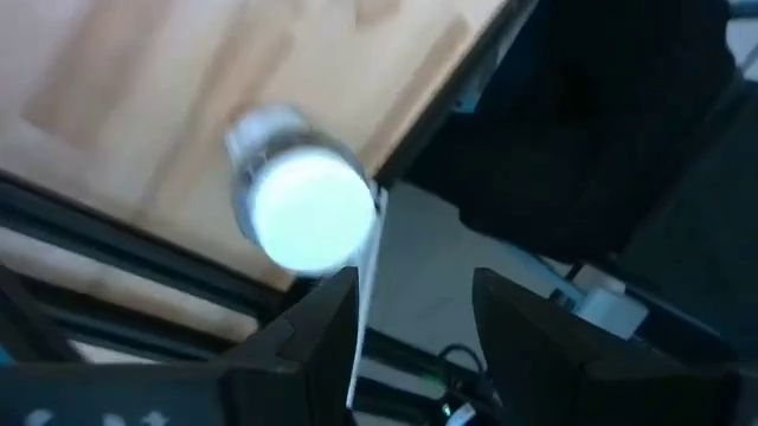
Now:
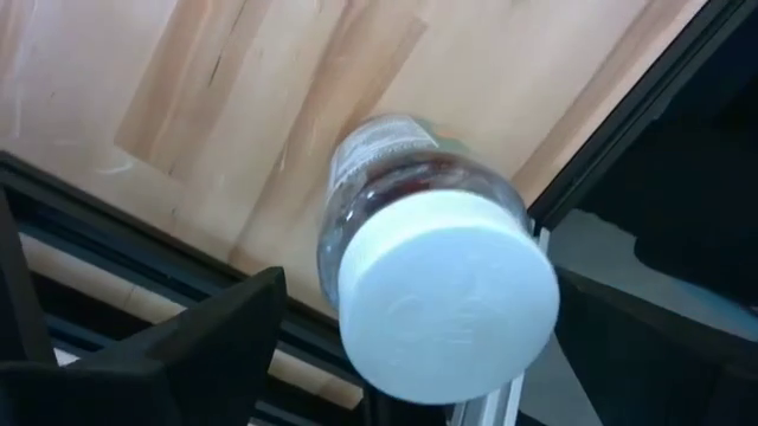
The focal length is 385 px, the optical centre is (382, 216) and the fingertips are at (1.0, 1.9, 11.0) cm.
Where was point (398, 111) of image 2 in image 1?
[277, 100]
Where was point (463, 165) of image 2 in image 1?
[323, 138]
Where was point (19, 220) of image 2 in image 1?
out of view
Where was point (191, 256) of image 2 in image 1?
[96, 216]
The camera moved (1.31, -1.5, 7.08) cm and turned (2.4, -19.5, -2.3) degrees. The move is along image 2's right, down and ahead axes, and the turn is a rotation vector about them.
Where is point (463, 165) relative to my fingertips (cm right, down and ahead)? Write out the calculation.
Match in image 1: (323, 138)
Lens distortion: small, but there's too little parallax to triangulate reliably
Estimated depth ≈ 9.8 cm
Right of the camera = (x − centre x) × depth / focal length = (463 − 382) × 9.8 / 385 = 2.1 cm
Down from the camera = (y − centre y) × depth / focal length = (165 − 216) × 9.8 / 385 = -1.3 cm
From the fingertips = (right, down, depth) − fingertips = (2.1, -1.3, 9.8) − (1.0, 1.9, 11.0) = (1.1, -3.2, -1.2) cm
Would the fingertips close on that exact spot? no
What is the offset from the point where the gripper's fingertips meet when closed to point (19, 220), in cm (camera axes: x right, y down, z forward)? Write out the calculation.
Match in image 1: out of view, so can't triangulate
Estimated depth ≈ 16.1 cm
Right of the camera ≈ -15.4 cm
Down from the camera ≈ 0.2 cm
From the fingertips = (right, down, depth) − fingertips = (-15.4, 0.2, 16.1) − (1.0, 1.9, 11.0) = (-16.4, -1.7, 5.1) cm
Would the fingertips close on that exact spot? no
